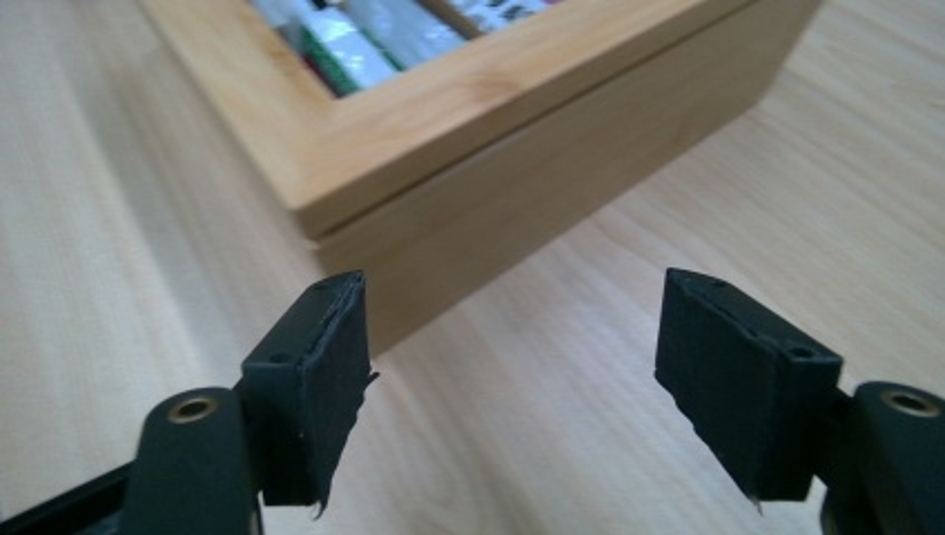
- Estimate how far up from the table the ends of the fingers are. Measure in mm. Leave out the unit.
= 67
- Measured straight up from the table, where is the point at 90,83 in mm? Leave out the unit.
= 0
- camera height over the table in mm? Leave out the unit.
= 167
